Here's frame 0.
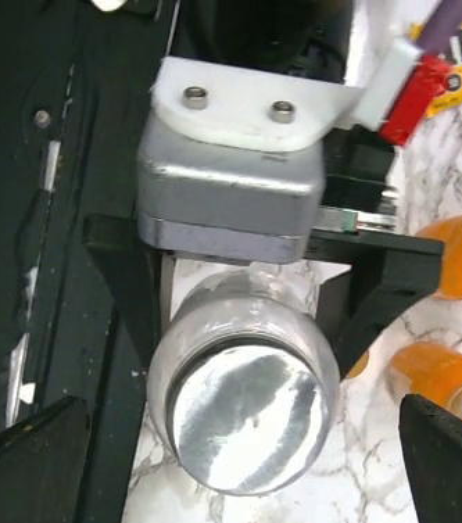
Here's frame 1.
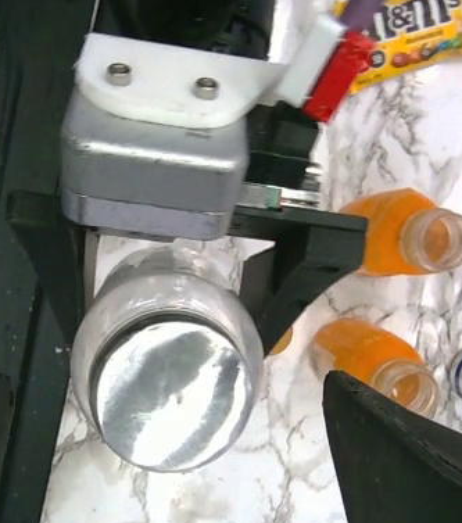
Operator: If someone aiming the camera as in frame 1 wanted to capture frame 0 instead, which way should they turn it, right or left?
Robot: left
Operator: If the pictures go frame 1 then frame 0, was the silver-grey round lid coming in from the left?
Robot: yes
